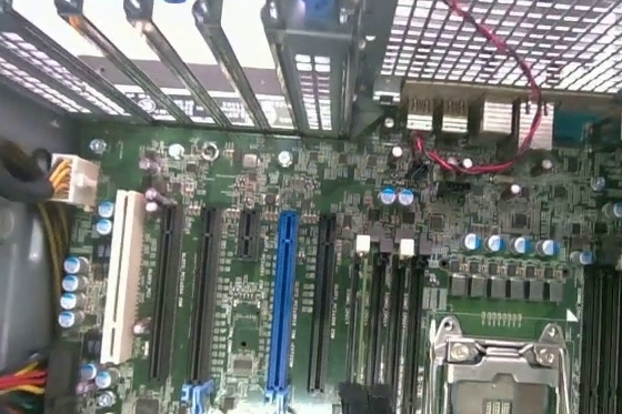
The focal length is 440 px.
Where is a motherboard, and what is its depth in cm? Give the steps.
Location: (254, 272)
Edges: (65, 311), (592, 304)
Size in the image = √((592 - 65)² + (311 - 304)²) = 527 px
Real size ≈ 27.6 cm
Depth = focal length × real size / size in the image = 440 × 27.6 / 527 = 23.0 cm
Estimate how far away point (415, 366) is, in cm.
22.8
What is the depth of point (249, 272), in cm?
23.1
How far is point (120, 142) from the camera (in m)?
0.233
